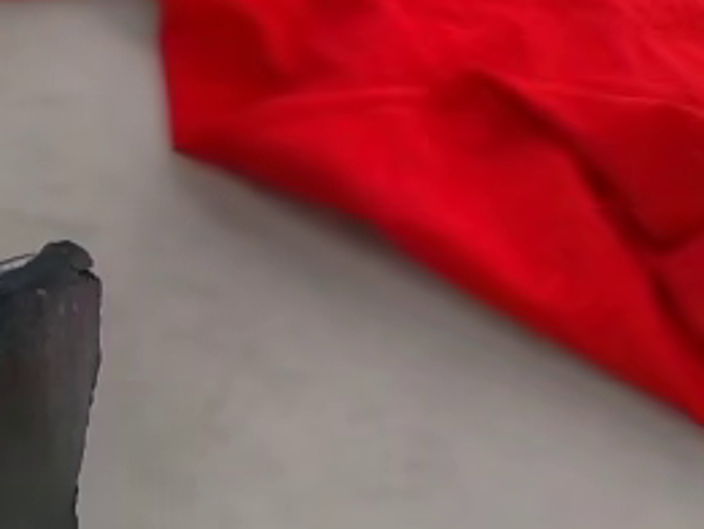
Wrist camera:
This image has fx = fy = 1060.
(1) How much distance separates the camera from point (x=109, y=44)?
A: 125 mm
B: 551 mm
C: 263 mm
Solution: C
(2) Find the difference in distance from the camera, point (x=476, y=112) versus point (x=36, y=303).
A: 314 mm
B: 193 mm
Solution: B
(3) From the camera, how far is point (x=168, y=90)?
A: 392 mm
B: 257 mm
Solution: B
